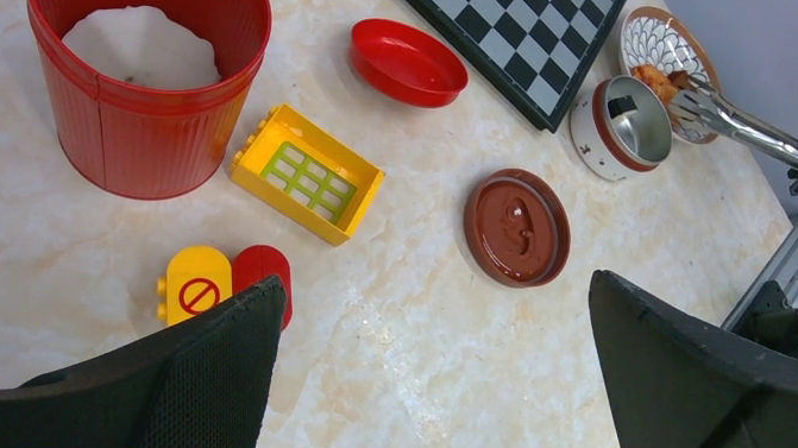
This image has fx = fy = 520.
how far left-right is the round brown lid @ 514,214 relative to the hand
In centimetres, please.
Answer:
right by 7.3 cm
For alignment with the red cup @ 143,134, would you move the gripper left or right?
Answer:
left
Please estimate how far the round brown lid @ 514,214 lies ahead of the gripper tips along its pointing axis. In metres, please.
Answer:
approx. 0.249 m
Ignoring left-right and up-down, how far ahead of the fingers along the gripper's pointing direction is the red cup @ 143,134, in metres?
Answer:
approx. 0.120 m
